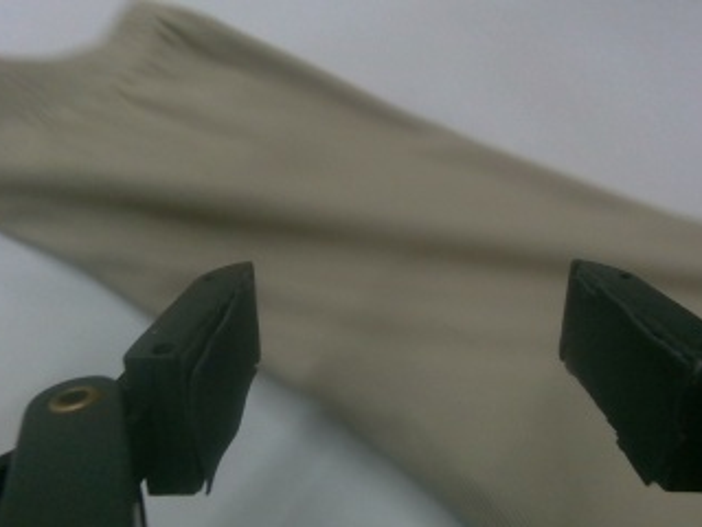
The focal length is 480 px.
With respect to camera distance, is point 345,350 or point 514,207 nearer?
point 345,350

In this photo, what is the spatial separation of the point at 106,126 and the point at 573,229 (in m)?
0.21

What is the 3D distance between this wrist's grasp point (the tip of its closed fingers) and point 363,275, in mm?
74

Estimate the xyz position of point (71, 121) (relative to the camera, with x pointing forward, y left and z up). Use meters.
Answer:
(0.213, 0.124, 0.063)

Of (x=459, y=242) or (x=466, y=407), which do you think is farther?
(x=459, y=242)

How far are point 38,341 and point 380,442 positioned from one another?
0.380ft

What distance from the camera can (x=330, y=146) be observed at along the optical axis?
0.23 m

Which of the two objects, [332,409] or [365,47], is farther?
[365,47]

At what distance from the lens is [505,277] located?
7.58 inches

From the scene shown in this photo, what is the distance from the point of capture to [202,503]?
13.5 cm

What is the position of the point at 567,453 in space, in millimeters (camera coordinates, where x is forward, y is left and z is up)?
(154, -71, -62)

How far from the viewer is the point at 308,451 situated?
5.76 inches

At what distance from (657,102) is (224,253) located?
10.96 inches

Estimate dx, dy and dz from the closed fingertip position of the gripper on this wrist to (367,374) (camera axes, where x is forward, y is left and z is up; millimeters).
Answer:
(48, 7, -30)

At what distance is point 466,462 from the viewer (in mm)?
148

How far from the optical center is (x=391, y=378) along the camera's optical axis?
0.528 feet

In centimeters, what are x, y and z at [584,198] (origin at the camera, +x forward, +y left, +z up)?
(22.8, -11.4, 3.2)

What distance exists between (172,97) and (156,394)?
0.656 feet

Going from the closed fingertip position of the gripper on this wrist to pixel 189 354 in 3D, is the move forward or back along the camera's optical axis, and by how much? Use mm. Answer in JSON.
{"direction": "back", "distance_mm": 43}

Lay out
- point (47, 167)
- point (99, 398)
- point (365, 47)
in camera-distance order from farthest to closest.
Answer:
point (365, 47) > point (47, 167) > point (99, 398)

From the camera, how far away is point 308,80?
0.25 metres

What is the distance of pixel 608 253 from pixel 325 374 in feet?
0.45

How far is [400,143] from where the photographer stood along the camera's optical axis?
234mm

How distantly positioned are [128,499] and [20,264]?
15.8 centimetres

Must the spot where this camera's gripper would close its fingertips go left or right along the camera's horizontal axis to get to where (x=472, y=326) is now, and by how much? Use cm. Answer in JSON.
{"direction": "right", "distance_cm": 3.3}

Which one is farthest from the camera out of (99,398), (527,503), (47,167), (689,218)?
(689,218)

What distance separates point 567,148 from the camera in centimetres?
25.1
